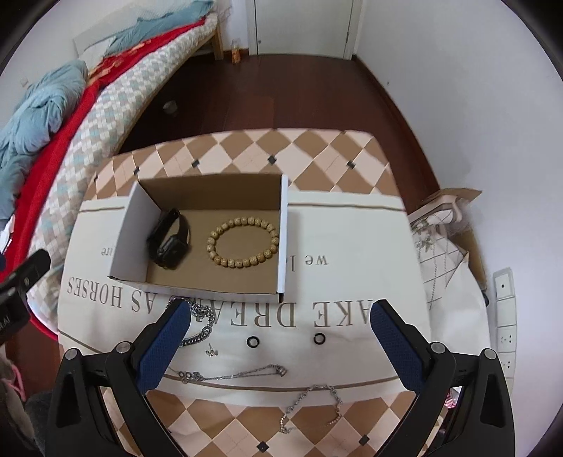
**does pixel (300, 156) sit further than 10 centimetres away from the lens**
yes

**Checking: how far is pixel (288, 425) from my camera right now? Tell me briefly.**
18 centimetres from the camera.

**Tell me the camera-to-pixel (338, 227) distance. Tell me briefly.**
Approximately 27 centimetres.

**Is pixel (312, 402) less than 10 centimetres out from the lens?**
no

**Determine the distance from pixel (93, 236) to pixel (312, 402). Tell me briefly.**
About 40 centimetres, straight-line.

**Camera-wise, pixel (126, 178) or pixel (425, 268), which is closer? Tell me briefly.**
Pixel (126, 178) is closer.

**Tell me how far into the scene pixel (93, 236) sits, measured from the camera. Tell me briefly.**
About 26 centimetres.

